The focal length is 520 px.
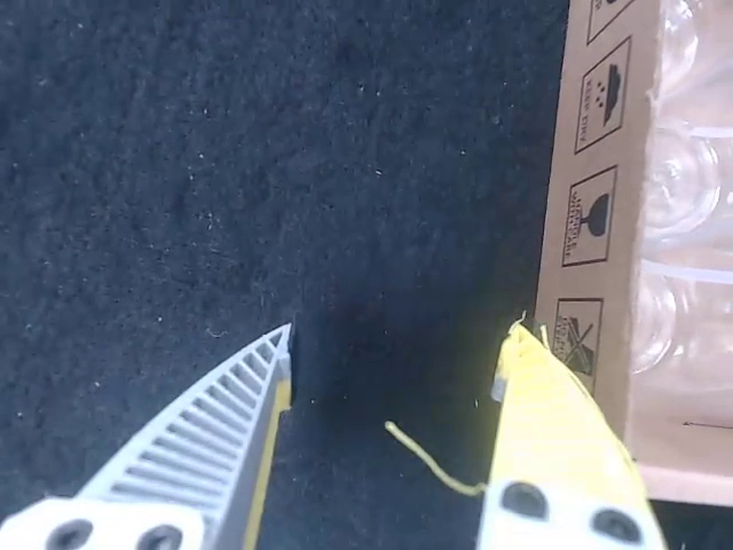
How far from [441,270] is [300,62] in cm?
7.6

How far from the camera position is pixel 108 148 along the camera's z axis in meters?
0.149

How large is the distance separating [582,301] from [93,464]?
0.137 meters

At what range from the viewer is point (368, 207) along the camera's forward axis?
15.6cm

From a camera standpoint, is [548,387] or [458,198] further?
[458,198]

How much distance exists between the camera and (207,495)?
80mm

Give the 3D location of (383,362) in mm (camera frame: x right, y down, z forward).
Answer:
(9, 28, 153)

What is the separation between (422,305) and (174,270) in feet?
0.238

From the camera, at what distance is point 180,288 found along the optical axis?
0.489ft

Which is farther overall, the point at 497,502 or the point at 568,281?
the point at 568,281

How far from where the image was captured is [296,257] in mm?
153

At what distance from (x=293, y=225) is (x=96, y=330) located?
0.204ft

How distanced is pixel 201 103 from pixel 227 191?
0.089 feet

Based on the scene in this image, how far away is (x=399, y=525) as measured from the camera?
15.0cm

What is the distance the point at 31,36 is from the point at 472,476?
180 millimetres

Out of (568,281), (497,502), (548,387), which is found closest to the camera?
(497,502)

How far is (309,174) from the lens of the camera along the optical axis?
155 millimetres

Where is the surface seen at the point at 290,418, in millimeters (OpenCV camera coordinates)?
(-18, 43, 150)

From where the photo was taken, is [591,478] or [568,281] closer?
[591,478]

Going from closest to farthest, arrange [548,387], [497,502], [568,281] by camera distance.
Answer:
[497,502] < [548,387] < [568,281]

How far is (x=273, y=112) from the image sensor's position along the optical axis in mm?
155

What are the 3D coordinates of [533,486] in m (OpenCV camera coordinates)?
(0.027, 0.033, 0.079)

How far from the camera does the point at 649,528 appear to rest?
0.071 metres
